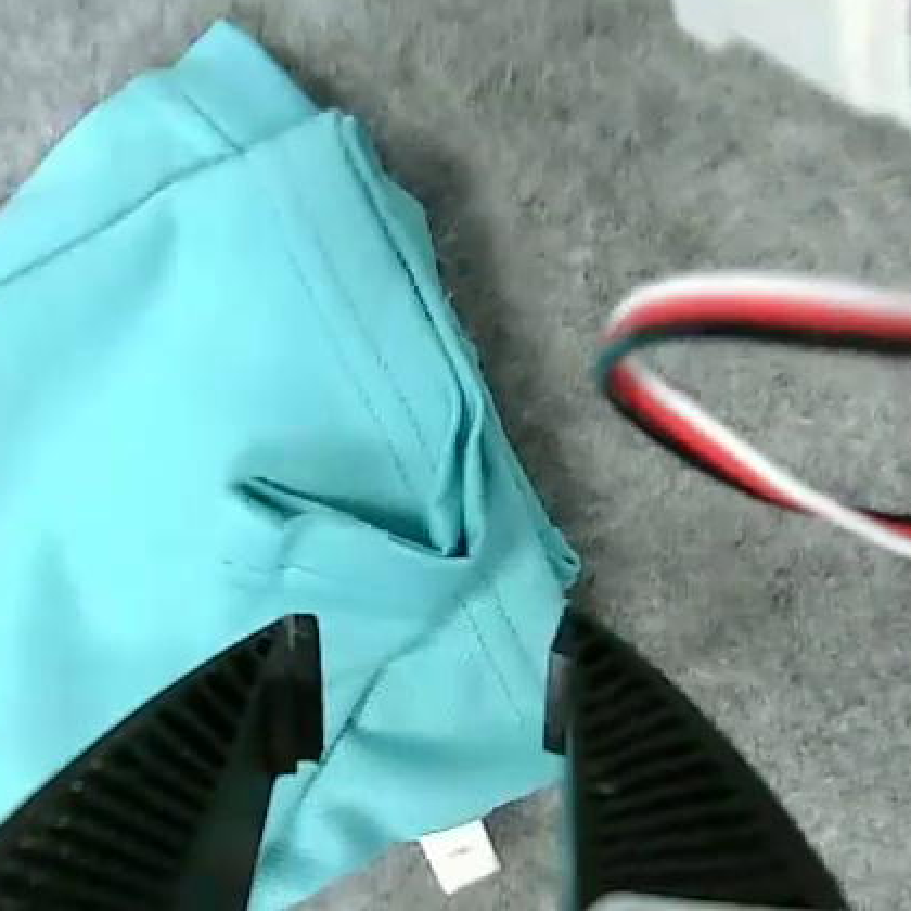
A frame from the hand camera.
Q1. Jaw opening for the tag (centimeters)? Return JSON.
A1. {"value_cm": 1.5}

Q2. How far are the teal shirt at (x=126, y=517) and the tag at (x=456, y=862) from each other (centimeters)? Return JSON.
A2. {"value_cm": 10.5}

